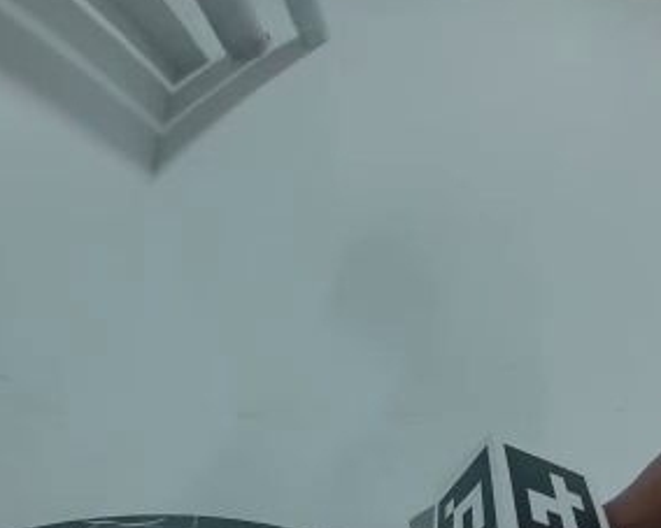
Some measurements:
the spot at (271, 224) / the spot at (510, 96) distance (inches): 28
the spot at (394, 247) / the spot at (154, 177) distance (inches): 31
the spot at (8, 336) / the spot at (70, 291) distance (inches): 8
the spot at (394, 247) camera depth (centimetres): 87
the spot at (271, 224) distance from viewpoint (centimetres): 95
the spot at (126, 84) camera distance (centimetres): 99
